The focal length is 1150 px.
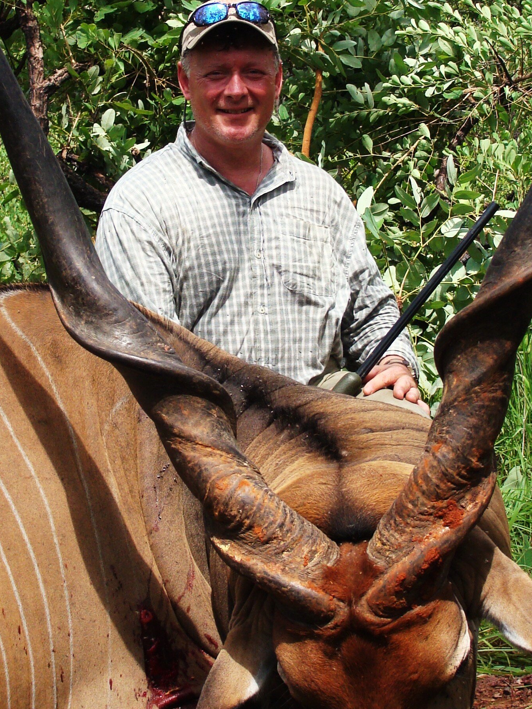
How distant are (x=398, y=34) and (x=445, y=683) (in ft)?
12.3

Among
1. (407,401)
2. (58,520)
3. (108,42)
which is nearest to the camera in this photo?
(58,520)

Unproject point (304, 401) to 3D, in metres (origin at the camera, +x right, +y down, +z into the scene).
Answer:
(0.09, 0.11, 2.61)

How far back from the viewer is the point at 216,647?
2534mm

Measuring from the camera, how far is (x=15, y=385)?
2704 mm

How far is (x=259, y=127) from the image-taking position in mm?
3683

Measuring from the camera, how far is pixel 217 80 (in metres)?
3.68

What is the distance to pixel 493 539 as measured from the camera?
2417 millimetres

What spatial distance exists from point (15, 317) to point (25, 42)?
2848mm

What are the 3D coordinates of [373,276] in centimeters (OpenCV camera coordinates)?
(36, -26, 384)

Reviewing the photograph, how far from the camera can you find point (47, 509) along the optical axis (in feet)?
8.58

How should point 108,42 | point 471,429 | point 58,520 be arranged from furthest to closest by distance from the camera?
point 108,42, point 58,520, point 471,429

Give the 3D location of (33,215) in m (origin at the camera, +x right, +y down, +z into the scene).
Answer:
(-0.48, -0.29, 2.35)

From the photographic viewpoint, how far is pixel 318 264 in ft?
12.1

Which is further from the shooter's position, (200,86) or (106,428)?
(200,86)

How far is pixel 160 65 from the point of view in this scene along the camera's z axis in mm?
5193

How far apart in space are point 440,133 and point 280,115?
2.65 feet

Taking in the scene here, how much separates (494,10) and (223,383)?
358cm

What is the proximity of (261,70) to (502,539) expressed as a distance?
1888 mm

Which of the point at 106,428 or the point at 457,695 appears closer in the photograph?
the point at 457,695

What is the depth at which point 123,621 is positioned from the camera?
259 centimetres

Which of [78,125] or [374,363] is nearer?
[374,363]

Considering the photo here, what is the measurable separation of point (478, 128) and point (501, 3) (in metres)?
0.65
